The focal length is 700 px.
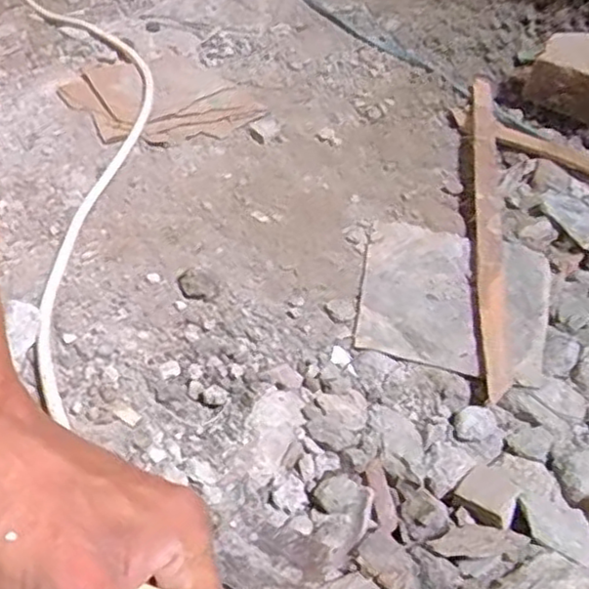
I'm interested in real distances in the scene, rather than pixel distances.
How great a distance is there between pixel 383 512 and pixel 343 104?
19.81 inches

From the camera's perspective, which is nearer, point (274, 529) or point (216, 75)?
point (274, 529)

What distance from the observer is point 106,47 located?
84.7 centimetres

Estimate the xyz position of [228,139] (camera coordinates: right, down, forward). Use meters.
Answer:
(-0.067, -0.156, 0.701)

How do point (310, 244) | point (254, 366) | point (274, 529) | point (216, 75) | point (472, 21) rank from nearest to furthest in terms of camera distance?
point (274, 529), point (254, 366), point (310, 244), point (216, 75), point (472, 21)

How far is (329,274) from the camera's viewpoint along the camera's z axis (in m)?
0.571

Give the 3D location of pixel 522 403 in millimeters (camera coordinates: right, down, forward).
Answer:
(160, 77, 490)

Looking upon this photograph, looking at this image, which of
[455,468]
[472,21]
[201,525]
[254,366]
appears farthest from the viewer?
[472,21]

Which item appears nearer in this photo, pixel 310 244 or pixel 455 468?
pixel 455 468

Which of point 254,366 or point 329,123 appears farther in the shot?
point 329,123

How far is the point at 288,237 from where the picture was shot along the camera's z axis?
0.605 metres

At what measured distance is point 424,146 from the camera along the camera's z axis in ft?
2.422

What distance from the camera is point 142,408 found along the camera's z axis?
1.472ft

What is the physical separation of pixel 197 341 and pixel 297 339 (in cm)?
7.4

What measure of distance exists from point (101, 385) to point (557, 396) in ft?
1.047

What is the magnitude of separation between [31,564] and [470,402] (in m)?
0.332

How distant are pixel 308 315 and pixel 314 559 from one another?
0.198m

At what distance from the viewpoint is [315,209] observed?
2.098 ft

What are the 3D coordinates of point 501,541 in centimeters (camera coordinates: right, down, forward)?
(11.7, 14.0, 39.3)

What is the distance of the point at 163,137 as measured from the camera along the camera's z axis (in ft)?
2.287

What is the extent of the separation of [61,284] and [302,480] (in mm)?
242

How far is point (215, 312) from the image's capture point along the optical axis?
1.701ft

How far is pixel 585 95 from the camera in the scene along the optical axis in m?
0.780
